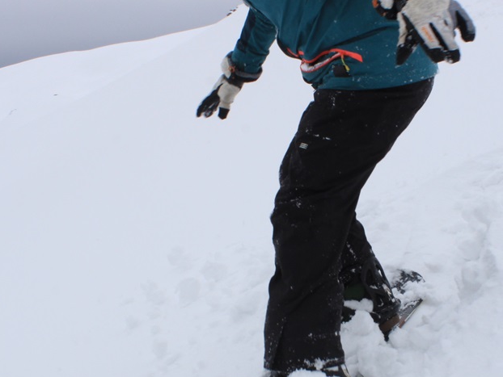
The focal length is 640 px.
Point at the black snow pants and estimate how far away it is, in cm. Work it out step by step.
Pixel: (325, 216)
Edges: (281, 370), (363, 91)
Size in the image = √((363 - 281)² + (370 - 91)²) = 291 px
Actual size ≈ 75.6 cm
Depth = focal length · actual size / size in the image = 640 · 75.6 / 291 = 166.3 cm
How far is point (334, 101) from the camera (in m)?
1.668
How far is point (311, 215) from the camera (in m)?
1.657
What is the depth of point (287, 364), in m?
1.660
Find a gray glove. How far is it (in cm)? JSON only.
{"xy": [422, 13], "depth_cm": 130.9}
